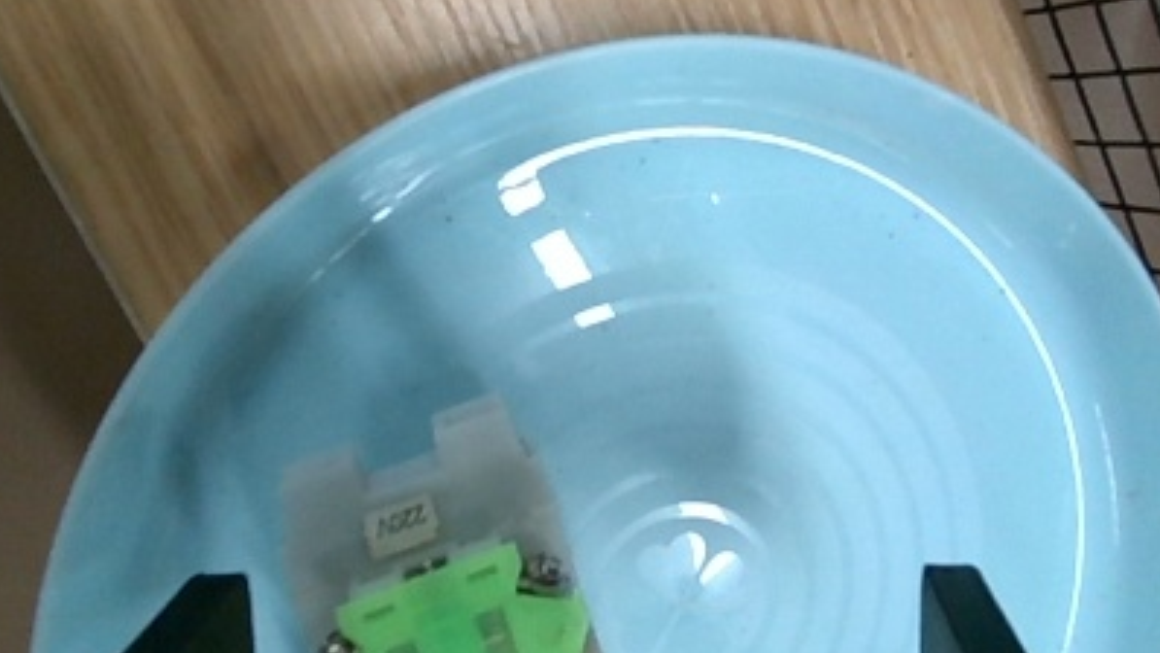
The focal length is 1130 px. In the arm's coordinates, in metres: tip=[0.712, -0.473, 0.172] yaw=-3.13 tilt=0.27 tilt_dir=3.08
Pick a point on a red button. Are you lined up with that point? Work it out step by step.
Red button: pixel (459, 651)
Where the gripper would land: (594, 594)
Offset right in the image ≈ -0.020 m
Offset up in the image ≈ -0.002 m
Image right, in the arm's axes = (cos(yaw), sin(yaw)) = (cos(-3.13), sin(-3.13)) = (-1.000, -0.012)
Image up, in the arm's axes = (-sin(yaw), cos(yaw)) = (0.012, -1.000)
Move = offset right · image right + offset up · image up = -0.020 · (-1.000, -0.012) + (-0.002) · (0.012, -1.000) = (0.020, 0.002) m
Target = tip + move = (0.712, -0.473) + (0.020, 0.002) = (0.732, -0.471) m
Length of the move = √(0.020² + 0.002²) = 0.02010 m
Lined up (within 0.02 m)? 0.02010 ≥ 0.02, so no
